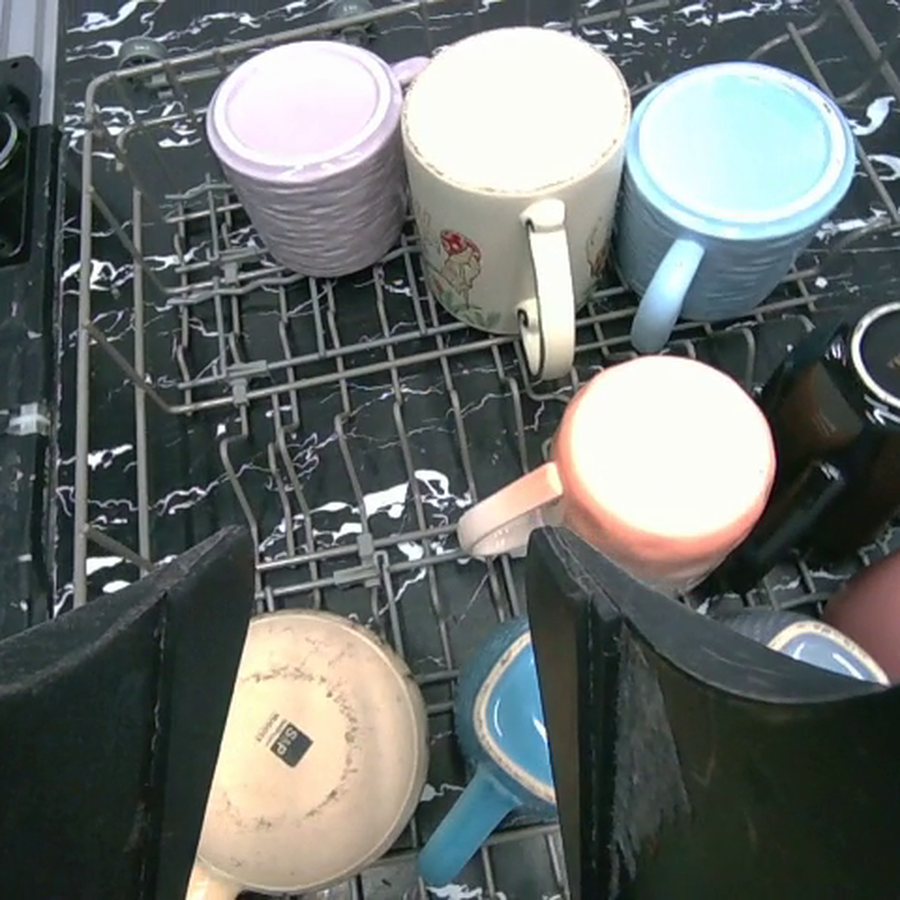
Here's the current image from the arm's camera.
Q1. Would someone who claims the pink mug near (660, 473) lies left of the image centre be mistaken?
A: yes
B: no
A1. A: yes

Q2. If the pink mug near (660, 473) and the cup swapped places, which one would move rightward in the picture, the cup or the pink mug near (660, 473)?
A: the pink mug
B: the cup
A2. B: the cup

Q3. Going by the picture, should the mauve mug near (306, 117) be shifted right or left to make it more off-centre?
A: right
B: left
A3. B: left

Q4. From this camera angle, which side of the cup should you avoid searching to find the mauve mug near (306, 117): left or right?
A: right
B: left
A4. A: right

